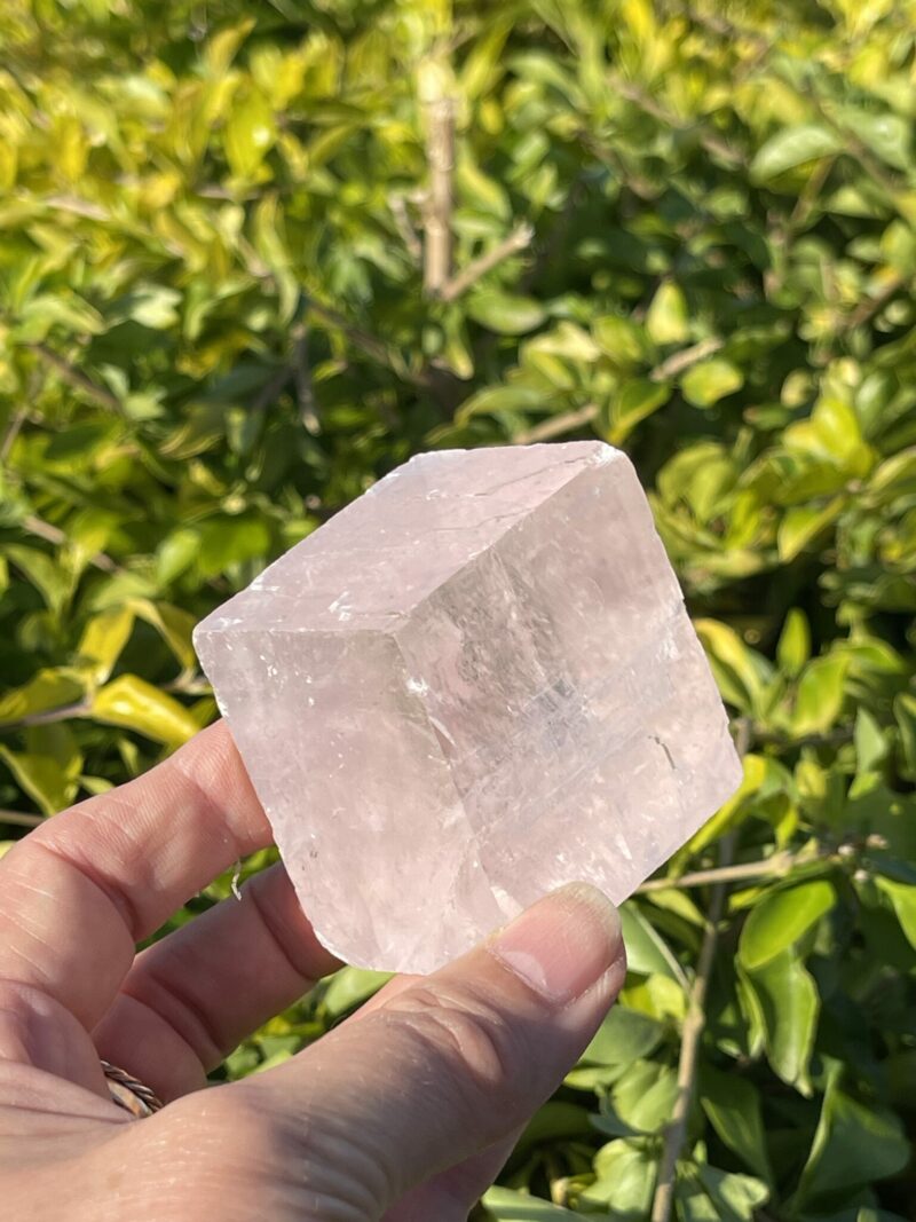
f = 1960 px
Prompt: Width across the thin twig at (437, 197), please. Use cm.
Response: About 0.7 cm

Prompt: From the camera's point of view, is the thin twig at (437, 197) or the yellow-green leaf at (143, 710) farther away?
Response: The thin twig

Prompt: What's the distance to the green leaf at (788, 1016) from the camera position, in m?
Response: About 0.433 m

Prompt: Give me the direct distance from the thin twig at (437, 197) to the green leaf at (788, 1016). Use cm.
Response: About 28.6 cm

